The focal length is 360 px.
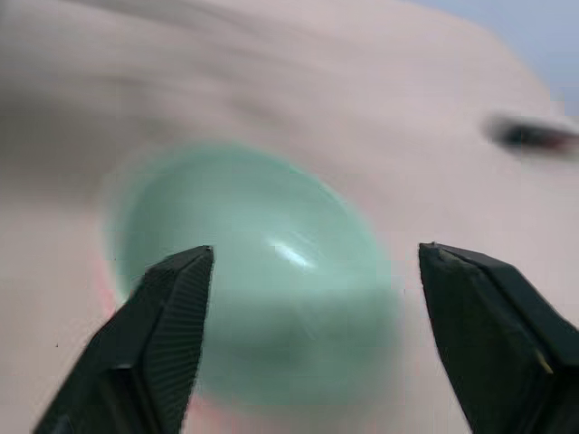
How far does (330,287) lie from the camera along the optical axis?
215 mm

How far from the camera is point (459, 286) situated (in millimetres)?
77

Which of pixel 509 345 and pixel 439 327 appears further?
pixel 439 327

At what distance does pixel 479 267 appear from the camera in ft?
0.246

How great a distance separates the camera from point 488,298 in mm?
68

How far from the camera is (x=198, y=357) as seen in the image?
8.5 centimetres

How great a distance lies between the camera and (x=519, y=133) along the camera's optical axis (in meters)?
0.429

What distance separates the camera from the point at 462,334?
0.248 feet

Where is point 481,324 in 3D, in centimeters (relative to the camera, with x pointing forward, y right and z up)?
(6.9, 3.8, -2.1)

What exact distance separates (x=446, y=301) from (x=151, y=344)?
6.5 centimetres

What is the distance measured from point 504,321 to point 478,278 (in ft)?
0.037

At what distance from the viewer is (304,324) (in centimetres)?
19.7

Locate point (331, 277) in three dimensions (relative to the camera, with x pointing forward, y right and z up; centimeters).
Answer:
(21.8, 2.8, -3.7)

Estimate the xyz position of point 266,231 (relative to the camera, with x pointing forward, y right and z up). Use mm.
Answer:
(231, -12, -10)

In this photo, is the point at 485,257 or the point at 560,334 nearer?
the point at 560,334

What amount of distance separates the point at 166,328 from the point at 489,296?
0.203 feet

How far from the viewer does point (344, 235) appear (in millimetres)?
230

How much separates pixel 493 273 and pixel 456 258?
0.038 ft

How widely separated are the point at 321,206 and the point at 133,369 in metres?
0.187
